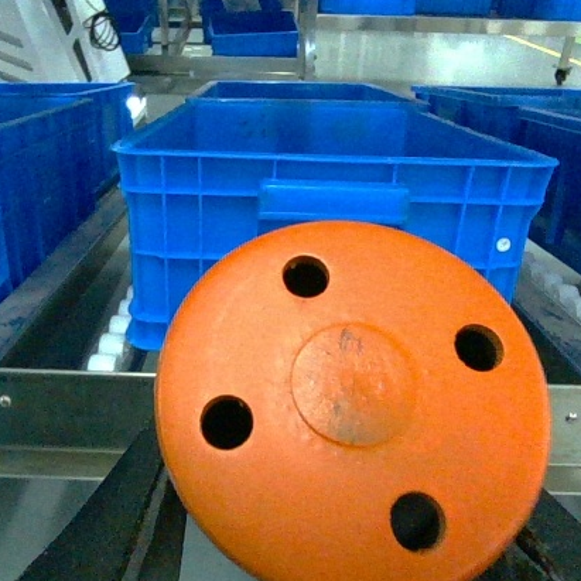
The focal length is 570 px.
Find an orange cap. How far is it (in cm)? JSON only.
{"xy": [355, 413], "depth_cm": 6.4}
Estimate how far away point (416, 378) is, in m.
0.065
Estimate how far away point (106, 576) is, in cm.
6.2
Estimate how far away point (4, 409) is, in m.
0.416
